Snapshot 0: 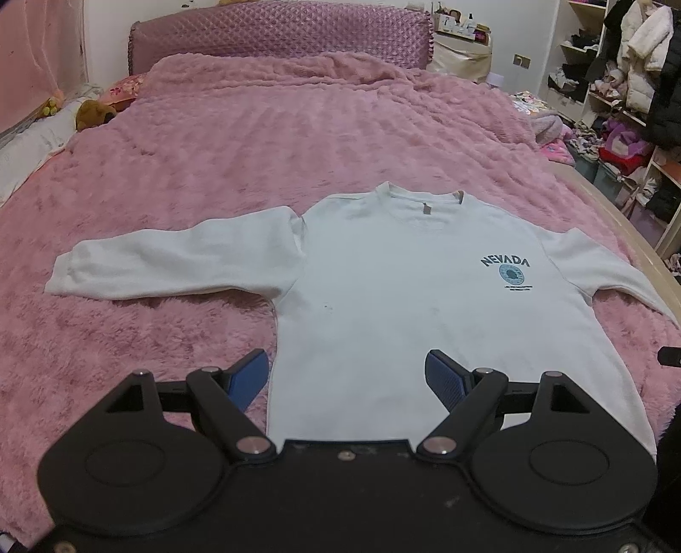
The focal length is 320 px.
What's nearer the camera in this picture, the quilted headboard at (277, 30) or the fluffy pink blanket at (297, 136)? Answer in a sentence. The fluffy pink blanket is closer to the camera.
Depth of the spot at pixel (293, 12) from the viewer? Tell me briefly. Looks like 144.1 centimetres.
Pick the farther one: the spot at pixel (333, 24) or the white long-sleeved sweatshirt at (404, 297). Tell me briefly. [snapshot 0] Farther: the spot at pixel (333, 24)
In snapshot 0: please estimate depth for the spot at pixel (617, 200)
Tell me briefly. Approximately 146.3 centimetres.
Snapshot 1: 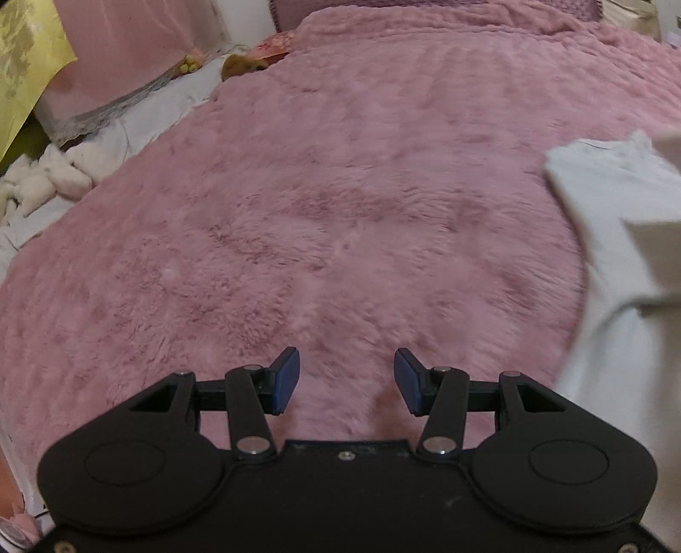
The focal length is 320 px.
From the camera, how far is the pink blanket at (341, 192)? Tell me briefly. 31.6 centimetres, roughly.
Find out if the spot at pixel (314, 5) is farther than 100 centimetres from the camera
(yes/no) Yes.
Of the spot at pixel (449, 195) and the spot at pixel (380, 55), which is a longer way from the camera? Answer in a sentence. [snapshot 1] The spot at pixel (380, 55) is further away.
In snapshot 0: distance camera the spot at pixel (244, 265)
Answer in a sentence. I'd say 43.4 centimetres.
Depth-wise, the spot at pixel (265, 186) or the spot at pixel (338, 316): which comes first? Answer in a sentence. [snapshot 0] I'd say the spot at pixel (338, 316).
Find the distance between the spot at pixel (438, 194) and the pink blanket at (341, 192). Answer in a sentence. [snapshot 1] The distance is about 9.8 centimetres.
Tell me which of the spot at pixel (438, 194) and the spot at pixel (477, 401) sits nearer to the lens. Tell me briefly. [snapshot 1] Should be the spot at pixel (477, 401).
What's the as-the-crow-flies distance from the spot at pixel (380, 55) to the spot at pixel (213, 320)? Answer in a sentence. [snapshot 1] I get 85.3 centimetres.
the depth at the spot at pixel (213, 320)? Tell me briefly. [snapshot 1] About 24.7 centimetres from the camera.
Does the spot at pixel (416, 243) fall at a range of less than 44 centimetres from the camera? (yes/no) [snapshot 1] Yes.
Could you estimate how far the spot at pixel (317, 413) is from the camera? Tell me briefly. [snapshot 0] Close to 30.5 centimetres.
